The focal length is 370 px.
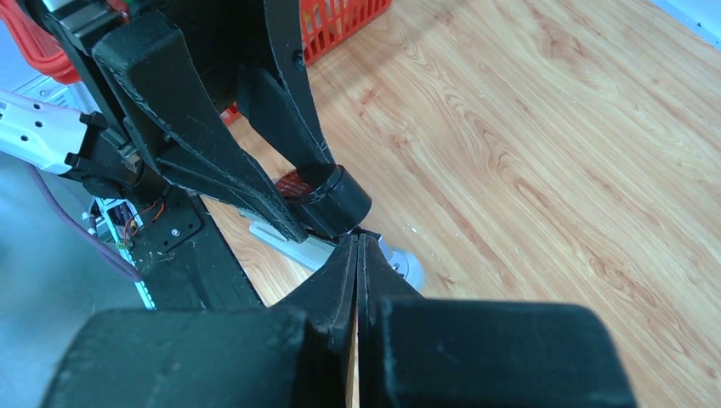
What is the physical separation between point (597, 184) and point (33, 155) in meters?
0.638

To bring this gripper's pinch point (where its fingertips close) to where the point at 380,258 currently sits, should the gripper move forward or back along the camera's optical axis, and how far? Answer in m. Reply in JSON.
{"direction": "back", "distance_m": 0.038}

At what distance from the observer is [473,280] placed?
0.448 m

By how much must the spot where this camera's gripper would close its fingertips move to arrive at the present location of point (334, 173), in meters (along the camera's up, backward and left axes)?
(0.030, -0.013, 0.004)

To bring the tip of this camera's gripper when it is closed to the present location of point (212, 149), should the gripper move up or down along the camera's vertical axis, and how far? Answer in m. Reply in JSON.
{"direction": "up", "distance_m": 0.038}

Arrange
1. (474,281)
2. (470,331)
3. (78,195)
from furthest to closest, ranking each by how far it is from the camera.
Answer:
(78,195), (474,281), (470,331)

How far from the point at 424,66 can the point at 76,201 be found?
55.4cm

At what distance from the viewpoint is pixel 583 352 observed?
0.031 metres

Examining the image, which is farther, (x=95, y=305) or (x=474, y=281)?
(x=95, y=305)

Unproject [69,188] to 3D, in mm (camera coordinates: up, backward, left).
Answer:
(21, -544, 434)

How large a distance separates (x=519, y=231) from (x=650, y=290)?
15.8cm

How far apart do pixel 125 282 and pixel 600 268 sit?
61.1 centimetres

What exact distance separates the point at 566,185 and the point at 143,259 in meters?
0.573

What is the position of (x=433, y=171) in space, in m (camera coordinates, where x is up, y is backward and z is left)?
(0.042, -0.495, -0.103)

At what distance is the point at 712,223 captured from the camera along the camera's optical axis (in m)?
0.437

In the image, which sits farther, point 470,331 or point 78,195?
point 78,195

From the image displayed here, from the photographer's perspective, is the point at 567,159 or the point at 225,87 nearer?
the point at 225,87

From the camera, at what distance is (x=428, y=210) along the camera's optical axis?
1.573 feet

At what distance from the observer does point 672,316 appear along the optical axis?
41.3 centimetres

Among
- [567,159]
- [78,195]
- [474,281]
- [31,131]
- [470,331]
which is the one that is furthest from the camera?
[78,195]

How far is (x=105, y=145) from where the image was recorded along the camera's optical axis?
398 mm

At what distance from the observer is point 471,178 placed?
0.486 m

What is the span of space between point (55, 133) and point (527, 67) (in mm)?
588

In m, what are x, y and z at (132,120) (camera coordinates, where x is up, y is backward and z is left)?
(0.030, -0.131, 0.081)

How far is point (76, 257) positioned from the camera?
1.666 feet

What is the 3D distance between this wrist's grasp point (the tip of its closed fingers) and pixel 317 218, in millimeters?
22

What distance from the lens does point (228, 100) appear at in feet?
0.622
